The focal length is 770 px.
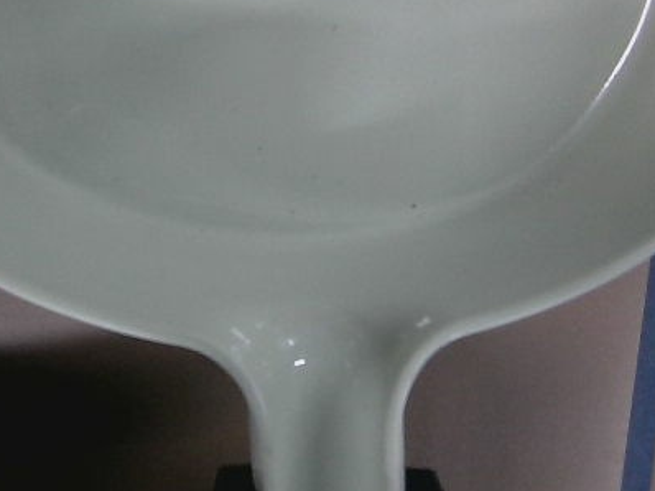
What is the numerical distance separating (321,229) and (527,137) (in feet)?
0.19

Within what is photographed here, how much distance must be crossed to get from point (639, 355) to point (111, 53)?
18.7 cm

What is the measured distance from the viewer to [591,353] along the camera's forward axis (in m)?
0.25

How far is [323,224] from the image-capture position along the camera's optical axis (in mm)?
195

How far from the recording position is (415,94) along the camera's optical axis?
0.644 feet

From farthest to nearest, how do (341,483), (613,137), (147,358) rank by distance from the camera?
(147,358), (613,137), (341,483)

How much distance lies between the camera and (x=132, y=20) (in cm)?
18.7

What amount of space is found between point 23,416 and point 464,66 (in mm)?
168

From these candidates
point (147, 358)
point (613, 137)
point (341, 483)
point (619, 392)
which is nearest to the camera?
point (341, 483)

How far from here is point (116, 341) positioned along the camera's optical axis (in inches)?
9.17

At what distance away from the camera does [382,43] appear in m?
0.20

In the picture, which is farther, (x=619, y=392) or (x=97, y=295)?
(x=619, y=392)

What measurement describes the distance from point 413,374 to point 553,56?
0.09 meters

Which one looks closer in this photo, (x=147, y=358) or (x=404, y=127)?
(x=404, y=127)

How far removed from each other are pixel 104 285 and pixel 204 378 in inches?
3.37

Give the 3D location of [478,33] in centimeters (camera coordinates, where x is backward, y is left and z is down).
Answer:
(-19.6, -3.8, -5.3)

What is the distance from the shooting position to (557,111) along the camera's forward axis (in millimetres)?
196

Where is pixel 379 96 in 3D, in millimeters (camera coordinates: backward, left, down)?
(-196, -13, -38)

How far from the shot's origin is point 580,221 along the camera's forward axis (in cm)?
17.1

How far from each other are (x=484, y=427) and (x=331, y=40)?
13.6 cm

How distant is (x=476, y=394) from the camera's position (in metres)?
0.25

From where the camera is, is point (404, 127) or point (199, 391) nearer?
point (404, 127)

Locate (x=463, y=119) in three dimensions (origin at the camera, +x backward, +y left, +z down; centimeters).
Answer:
(-19.7, -3.4, -3.2)
